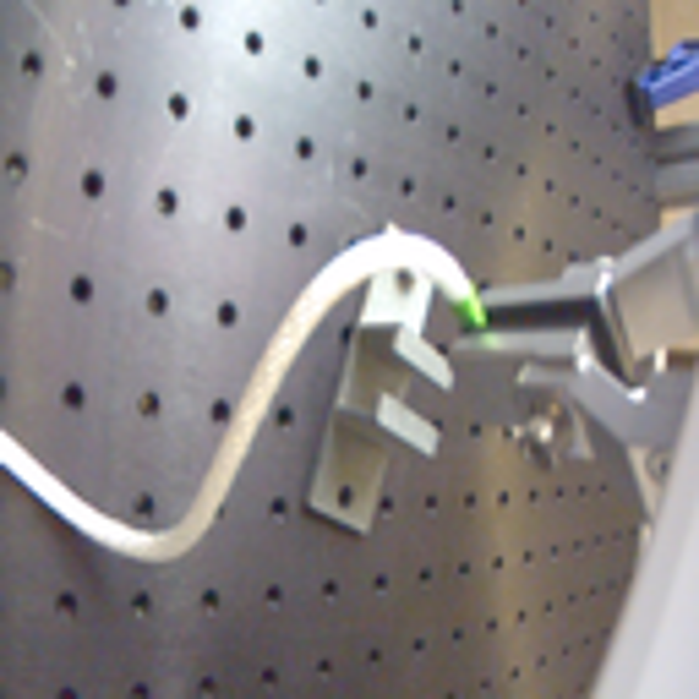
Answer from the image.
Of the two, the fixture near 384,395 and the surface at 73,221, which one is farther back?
fixture near 384,395
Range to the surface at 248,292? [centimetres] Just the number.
19.3
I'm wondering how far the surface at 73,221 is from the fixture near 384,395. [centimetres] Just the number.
10.9
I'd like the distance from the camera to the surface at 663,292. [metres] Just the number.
0.104
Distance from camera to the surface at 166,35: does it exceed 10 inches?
No.
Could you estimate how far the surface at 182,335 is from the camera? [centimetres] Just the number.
18.0
